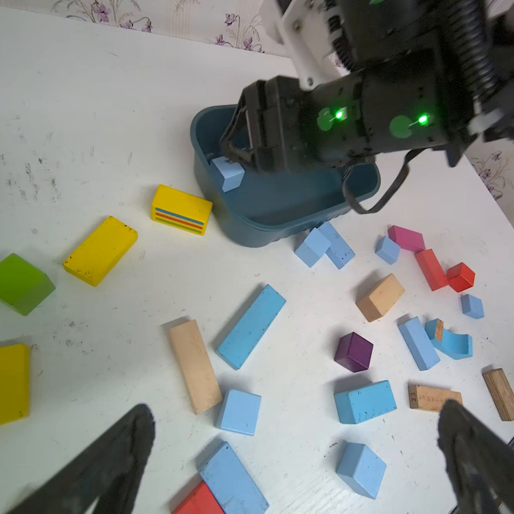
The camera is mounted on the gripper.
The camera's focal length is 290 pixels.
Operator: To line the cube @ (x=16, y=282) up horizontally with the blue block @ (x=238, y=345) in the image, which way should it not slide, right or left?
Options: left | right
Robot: left
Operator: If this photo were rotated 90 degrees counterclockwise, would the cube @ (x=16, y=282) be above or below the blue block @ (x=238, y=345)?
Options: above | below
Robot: below
